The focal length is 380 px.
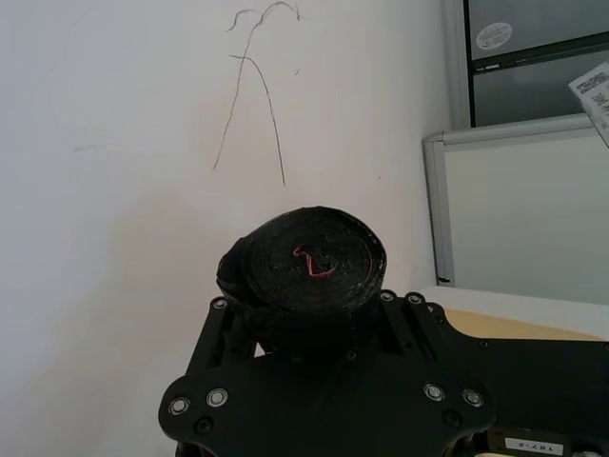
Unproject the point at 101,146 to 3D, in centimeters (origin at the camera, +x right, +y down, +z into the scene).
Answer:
(-9.9, -4.1, 18.2)

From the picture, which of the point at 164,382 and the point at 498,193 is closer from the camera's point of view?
the point at 164,382

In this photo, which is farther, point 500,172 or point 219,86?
point 500,172

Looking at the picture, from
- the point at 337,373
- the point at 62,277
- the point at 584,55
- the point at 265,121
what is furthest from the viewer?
the point at 584,55

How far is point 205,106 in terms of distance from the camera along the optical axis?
23.4 centimetres

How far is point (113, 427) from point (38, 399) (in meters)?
0.04

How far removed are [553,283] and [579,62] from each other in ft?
1.36

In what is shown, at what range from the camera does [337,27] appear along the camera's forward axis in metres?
0.36

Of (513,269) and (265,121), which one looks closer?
(265,121)

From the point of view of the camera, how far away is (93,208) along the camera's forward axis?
0.18 m

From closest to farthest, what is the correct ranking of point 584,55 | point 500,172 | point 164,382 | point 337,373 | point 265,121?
point 337,373
point 164,382
point 265,121
point 500,172
point 584,55

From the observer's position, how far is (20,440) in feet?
0.52

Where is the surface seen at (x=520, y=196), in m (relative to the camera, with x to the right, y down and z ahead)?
(0.311, -0.048, 0.531)

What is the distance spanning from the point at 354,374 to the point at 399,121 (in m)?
0.45

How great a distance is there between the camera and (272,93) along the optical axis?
28.7 cm

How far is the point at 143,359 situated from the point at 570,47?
828 millimetres

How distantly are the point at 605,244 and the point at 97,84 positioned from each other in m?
0.61

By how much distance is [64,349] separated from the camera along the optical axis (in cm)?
17.3

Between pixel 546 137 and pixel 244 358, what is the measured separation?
1.696 ft

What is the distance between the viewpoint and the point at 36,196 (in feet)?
0.53

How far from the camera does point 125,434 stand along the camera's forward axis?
0.659 ft

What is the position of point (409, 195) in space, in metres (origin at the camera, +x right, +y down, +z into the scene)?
(0.153, -0.049, 0.541)

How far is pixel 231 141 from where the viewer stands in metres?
0.25
